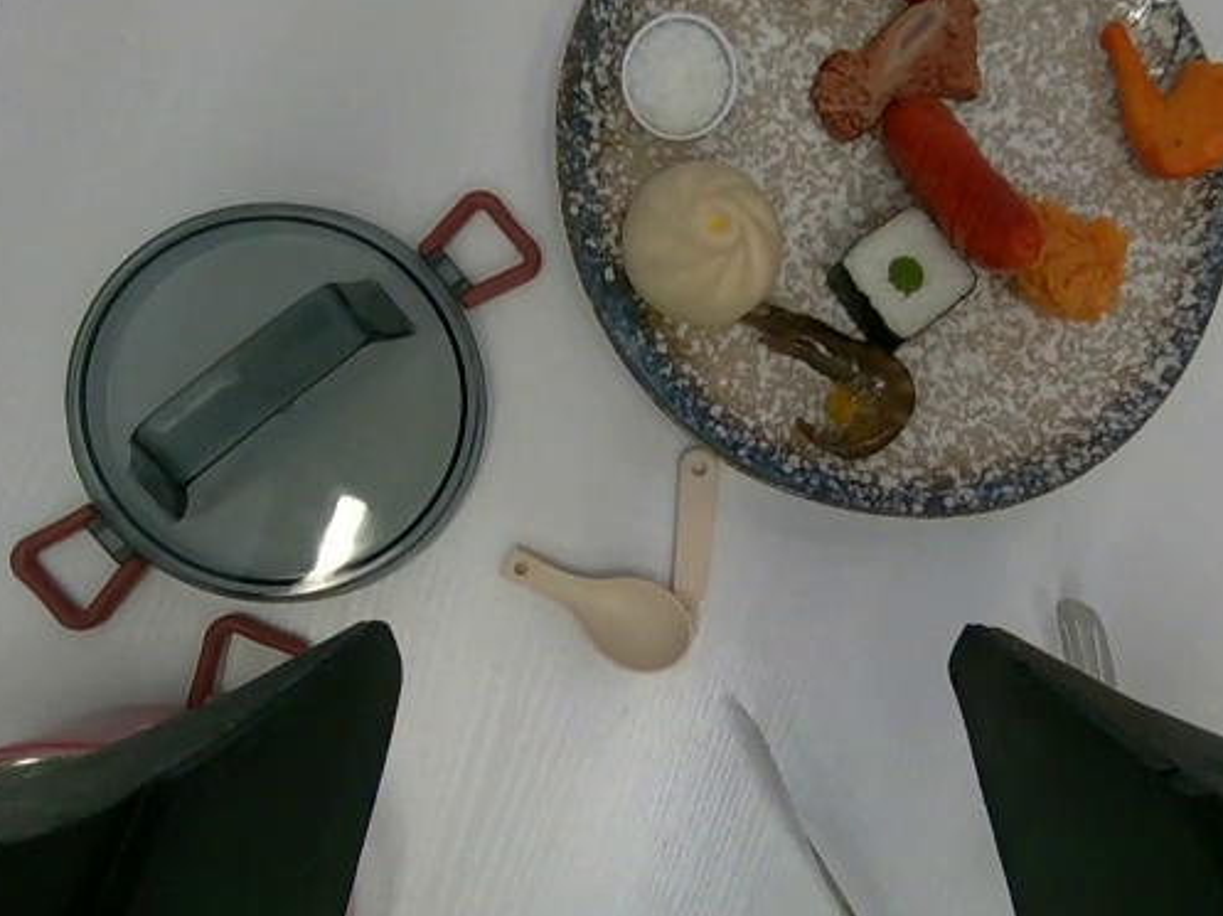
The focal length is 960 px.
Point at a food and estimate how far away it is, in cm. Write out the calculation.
Pixel: (1192, 129)
Edge pixels: (1148, 172), (1190, 62)
Apparent size = √((1190 - 1148)² + (172 - 62)²) = 118 px
Physical size ≈ 4.5 cm
Depth = focal length × physical size / apparent size = 960 × 4.5 / 118 = 36.6 cm
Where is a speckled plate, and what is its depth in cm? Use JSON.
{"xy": [1032, 400], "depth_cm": 39.0}
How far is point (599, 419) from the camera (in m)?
0.373
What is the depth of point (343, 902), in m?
0.126
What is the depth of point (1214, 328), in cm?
41.1
